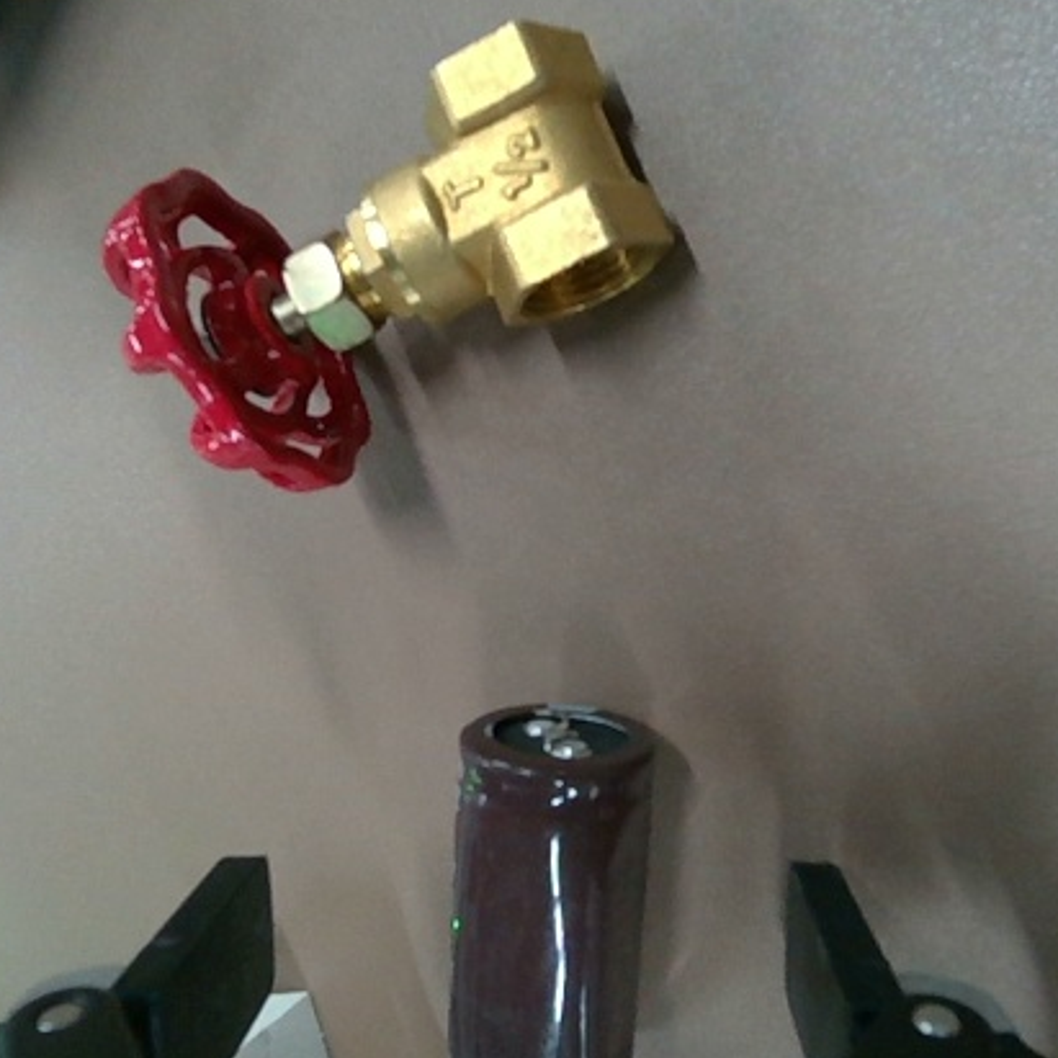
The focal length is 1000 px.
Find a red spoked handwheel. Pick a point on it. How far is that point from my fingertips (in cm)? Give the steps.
Where the fingertips would meet: at (527, 926), depth ≈ 16.4 cm
Red spoked handwheel: at (281, 415), depth ≈ 14.8 cm
Ahead = object depth − fingertip depth = 14.8 − 16.4 = -1.6 cm
Right of the fingertips ≈ -3.5 cm
Down from the fingertips ≈ -8.2 cm
Straight-line distance = √(ahead² + right² + down²) = √((-1.6)² + (-3.5)² + (-8.2)²) = 9.1 cm
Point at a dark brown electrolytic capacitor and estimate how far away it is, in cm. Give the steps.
Location: (557, 776)
Opposite edges: (453, 921), (638, 928)
Apparent span = √((638 − 453)² + (928 − 921)²) = 185 px
True span ≈ 2.9 cm
Distance from the camera = focal length × true span / apparent span = 1000 × 2.9 / 185 = 15.7 cm
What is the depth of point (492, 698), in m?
0.176
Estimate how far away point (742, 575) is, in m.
0.151
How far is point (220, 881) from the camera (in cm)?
14.3
